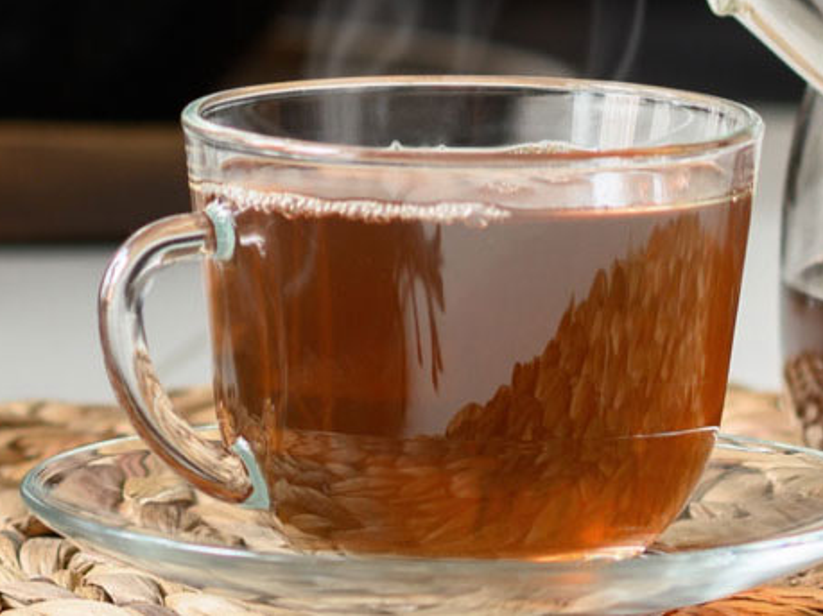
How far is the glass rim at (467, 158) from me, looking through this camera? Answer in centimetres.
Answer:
58.5cm
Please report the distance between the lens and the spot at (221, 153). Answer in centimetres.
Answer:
59.9cm
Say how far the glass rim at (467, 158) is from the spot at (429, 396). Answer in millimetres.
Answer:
38mm
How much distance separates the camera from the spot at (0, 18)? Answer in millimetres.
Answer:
918mm
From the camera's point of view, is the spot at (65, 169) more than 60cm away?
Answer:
Yes
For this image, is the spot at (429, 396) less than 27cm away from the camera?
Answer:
No
